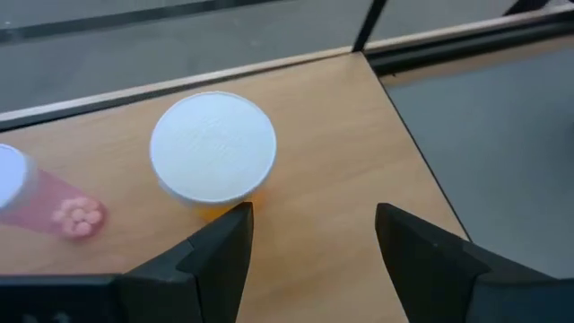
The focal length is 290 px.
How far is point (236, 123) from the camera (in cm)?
11.6
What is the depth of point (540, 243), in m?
0.227
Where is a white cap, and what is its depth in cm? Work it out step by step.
Location: (213, 148)
Opposite edges: (150, 148), (276, 148)
Apparent size = 276 − 150 = 126 px
Physical size ≈ 4.7 cm
Distance = focal length × physical size ÷ apparent size = 290 × 4.7 ÷ 126 = 10.8 cm
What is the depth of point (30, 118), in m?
0.198
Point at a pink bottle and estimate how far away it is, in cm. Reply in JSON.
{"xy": [40, 193], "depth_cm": 11.2}
